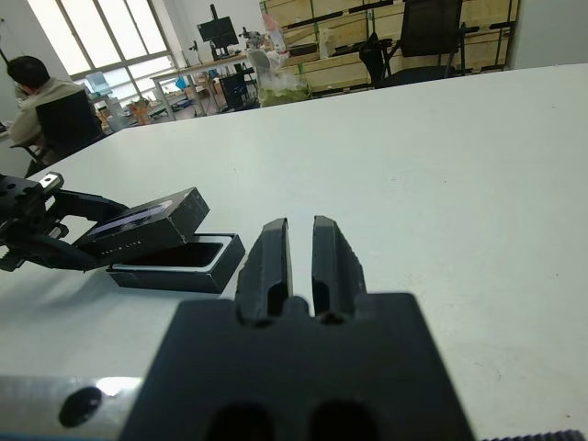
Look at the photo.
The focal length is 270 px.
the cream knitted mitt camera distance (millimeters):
Not visible.
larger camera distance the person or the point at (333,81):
point at (333,81)
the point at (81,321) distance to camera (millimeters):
212
